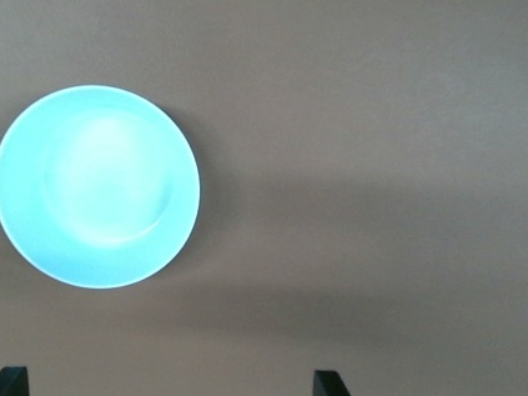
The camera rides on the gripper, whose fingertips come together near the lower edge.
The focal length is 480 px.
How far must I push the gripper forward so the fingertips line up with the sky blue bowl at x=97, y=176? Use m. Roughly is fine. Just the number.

0.16

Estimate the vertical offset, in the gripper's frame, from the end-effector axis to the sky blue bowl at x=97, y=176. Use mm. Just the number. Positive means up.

59

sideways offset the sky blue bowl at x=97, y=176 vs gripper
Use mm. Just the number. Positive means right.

-60

